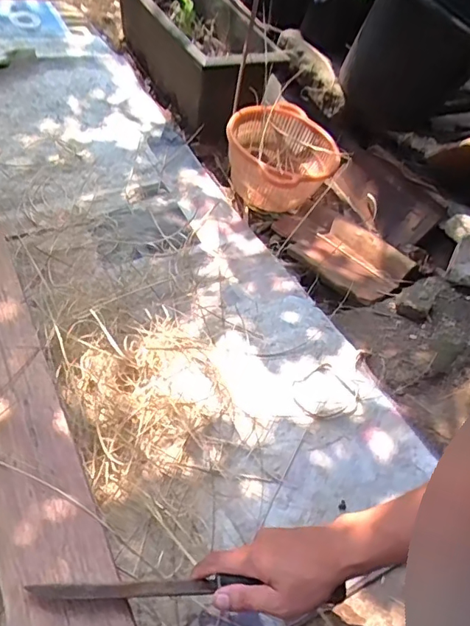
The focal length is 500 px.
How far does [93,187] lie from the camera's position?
3.624 ft

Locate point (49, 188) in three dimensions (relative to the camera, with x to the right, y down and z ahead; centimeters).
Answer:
(-40.5, -27.3, 109.0)

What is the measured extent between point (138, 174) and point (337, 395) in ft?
2.277

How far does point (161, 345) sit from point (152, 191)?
17.51 inches

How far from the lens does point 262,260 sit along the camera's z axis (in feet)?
3.320

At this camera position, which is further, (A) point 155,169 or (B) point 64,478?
(A) point 155,169

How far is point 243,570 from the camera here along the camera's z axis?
0.488 m

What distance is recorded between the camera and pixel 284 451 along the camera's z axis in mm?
706

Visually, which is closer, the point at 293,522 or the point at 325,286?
the point at 293,522

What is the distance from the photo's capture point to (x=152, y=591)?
0.480 metres

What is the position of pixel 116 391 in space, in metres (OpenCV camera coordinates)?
(-0.180, 0.119, 0.756)

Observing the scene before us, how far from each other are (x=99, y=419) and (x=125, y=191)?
57.8 centimetres

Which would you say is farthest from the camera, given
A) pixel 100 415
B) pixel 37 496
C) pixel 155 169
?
pixel 155 169

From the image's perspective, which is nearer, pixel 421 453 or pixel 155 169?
pixel 421 453

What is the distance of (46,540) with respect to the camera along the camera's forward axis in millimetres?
517

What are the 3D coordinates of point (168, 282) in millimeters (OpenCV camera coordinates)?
(-124, -57, 930)

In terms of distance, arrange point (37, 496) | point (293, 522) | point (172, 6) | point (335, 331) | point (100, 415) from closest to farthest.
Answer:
point (37, 496) → point (293, 522) → point (100, 415) → point (335, 331) → point (172, 6)

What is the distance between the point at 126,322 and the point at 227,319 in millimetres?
175

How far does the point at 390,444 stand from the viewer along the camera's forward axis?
73.9cm

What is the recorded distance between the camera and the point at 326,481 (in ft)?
2.226

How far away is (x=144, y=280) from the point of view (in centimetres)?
95.1

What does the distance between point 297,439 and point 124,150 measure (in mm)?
822

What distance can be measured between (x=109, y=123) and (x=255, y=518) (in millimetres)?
1020
